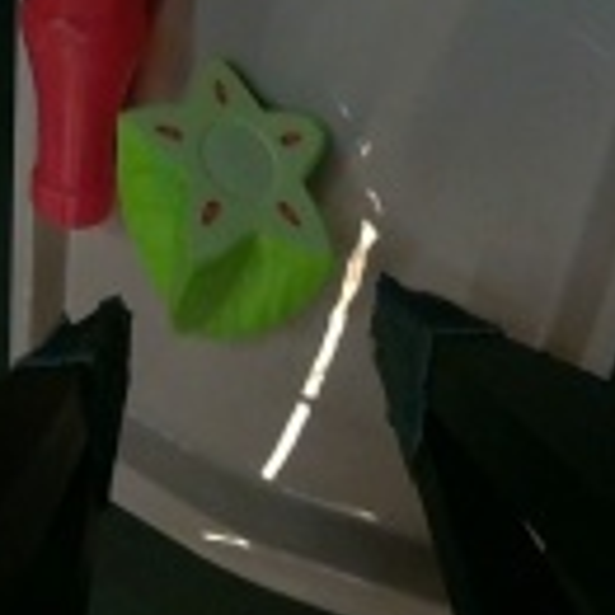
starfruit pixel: (237, 194)
